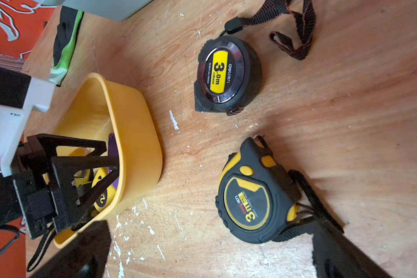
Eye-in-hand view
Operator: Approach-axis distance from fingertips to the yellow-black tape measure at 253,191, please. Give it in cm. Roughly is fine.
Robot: 5 cm.
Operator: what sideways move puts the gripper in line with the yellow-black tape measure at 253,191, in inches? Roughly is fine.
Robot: Right: 1 in.
